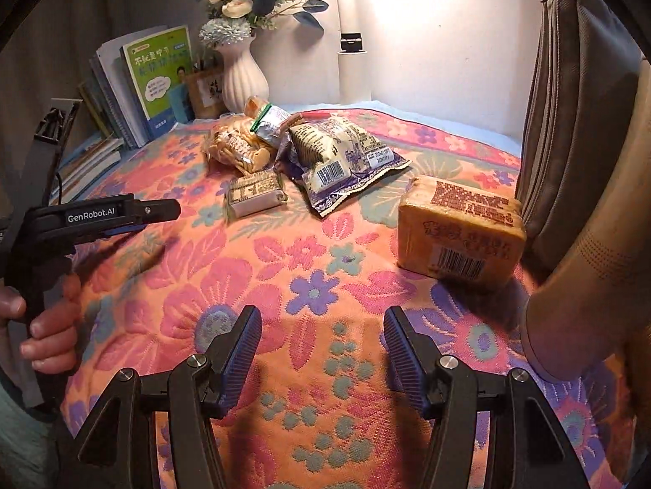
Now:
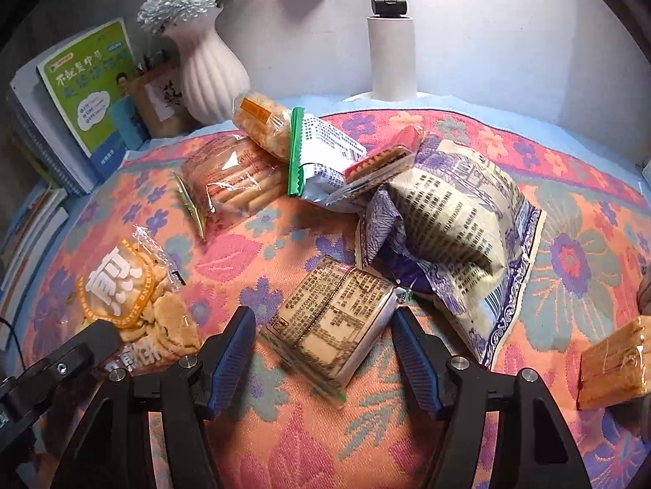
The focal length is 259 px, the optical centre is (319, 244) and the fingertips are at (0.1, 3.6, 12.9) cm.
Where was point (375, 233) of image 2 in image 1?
[280, 149]
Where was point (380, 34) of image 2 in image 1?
[345, 63]
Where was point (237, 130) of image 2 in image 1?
[243, 116]
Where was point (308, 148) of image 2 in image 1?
[266, 117]
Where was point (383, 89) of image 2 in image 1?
[345, 99]
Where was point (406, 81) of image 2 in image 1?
[361, 94]
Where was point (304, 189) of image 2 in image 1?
[257, 131]
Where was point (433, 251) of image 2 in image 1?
[305, 159]
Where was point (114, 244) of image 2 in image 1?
[159, 167]
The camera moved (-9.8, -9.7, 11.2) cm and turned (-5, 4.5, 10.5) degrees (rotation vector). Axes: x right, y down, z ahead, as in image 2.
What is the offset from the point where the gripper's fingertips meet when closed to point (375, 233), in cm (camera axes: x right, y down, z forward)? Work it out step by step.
In image 1: (280, 149)
Lens distortion: small
Corrected for the turn = (280, 149) rotated by (5, -4.5, -10.5) degrees = (237, 132)
Parallax in x = 237 − 375 = -138 px
Pixels from centre = 237 − 319 = -82 px
Depth = (focal length × move right − pixels from centre × move ahead) ÷ parallax = (259 × (-9.8) − (-82) × 11.2) ÷ (-138) = (-2538.2 − (-918.4)) ÷ (-138) = -1619.8 ÷ (-138) = 11.7 cm
Right of the camera = (x − centre x) × depth ÷ focal length = (375 − 319) × 11.7 ÷ 259 = 2.5 cm
Down from the camera = (y − centre y) × depth ÷ focal length = (233 − 244) × 11.7 ÷ 259 = -0.5 cm
From the fingertips = (right, down, depth) − fingertips = (2.5, -0.5, 11.7) − (0.1, 3.6, 12.9) = (2.4, -4.1, -1.2) cm
Is that point where the fingertips would close? no
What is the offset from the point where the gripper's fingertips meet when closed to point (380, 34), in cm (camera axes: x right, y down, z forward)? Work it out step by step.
In image 1: (345, 63)
Lens distortion: too large to triangulate
Depth by eye ≈ 17.8 cm
Right of the camera ≈ 5.7 cm
Down from the camera ≈ -19.6 cm
From the fingertips = (right, down, depth) − fingertips = (5.7, -19.6, 17.8) − (0.1, 3.6, 12.9) = (5.6, -23.2, 4.9) cm
Is that point where the fingertips would close? no
